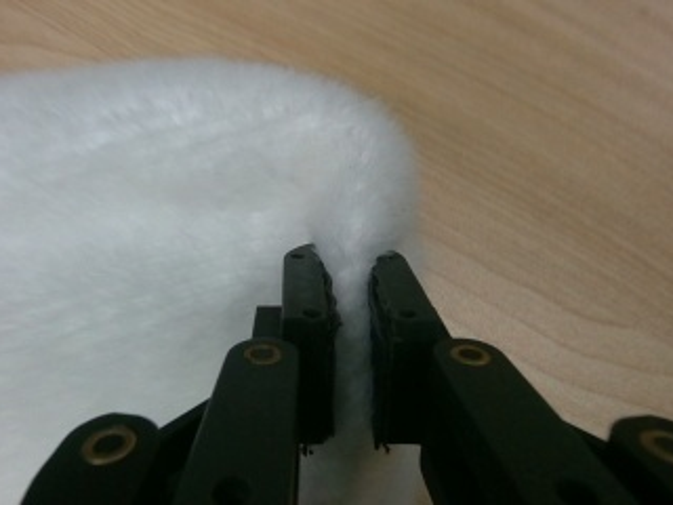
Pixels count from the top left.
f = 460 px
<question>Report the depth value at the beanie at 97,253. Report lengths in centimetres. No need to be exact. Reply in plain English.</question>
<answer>13 centimetres, roughly.</answer>
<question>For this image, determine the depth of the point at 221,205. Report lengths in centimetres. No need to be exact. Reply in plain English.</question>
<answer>Depth: 13 centimetres.</answer>
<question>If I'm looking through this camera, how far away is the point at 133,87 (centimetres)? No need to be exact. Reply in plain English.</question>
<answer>Close to 14 centimetres.</answer>
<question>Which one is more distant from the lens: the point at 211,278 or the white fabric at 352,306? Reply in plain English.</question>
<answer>It would be the point at 211,278.</answer>
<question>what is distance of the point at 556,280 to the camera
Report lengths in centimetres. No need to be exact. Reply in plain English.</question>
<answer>It's roughly 13 centimetres from the lens.</answer>
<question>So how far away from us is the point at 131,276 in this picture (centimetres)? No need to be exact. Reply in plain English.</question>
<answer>Its depth is about 13 centimetres.</answer>
